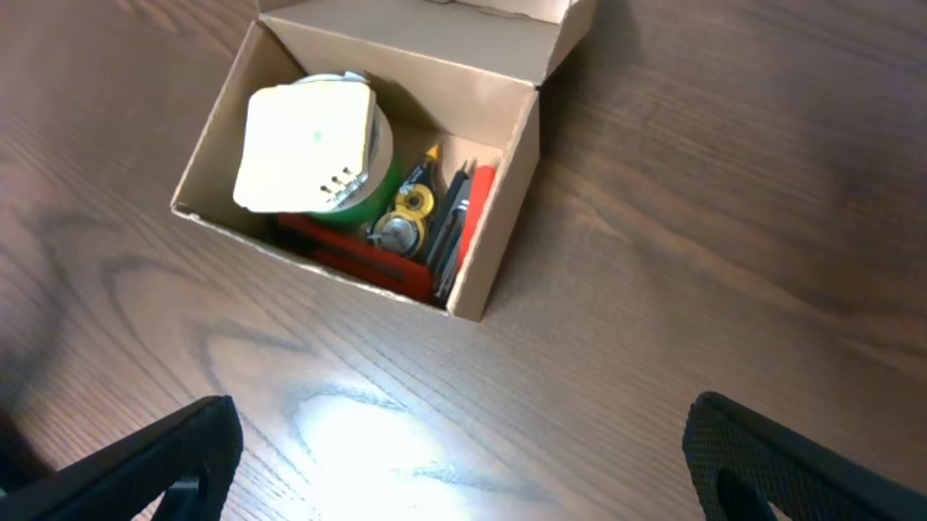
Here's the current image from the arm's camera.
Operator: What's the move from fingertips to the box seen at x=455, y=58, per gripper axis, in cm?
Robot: 0.4 to the left; 6.4 up; 21.9 forward
